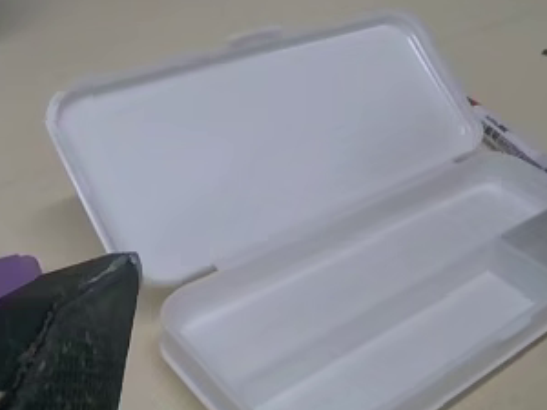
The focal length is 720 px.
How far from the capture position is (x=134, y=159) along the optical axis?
29.2 centimetres

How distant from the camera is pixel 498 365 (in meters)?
0.267

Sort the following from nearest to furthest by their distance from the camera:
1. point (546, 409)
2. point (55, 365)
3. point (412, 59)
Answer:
point (55, 365), point (546, 409), point (412, 59)

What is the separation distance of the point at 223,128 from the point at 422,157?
103 millimetres

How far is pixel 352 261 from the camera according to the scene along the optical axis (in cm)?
30.4

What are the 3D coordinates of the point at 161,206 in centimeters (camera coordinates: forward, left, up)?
(28.9, 4.3, -0.1)

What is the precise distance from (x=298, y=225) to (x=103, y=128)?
90 millimetres

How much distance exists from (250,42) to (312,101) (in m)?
0.039

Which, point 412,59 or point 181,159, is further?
point 412,59

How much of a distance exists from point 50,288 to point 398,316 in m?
0.217

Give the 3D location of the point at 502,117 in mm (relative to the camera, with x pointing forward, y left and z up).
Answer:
(419, -136, 52)

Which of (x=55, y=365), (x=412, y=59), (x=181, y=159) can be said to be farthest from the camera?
(x=412, y=59)

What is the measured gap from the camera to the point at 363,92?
0.350 metres

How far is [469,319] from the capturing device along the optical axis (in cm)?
28.3

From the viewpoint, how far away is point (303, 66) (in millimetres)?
342

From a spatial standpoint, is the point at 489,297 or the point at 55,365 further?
the point at 489,297

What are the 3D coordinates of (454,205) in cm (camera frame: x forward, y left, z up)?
(34.0, -8.7, 0.0)

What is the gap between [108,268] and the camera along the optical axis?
94 millimetres

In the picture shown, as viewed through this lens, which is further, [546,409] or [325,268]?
[325,268]

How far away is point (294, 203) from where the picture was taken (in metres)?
0.317

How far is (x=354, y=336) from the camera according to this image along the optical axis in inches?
10.77

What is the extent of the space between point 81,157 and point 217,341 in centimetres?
8.8

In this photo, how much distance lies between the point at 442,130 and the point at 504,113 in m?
0.084
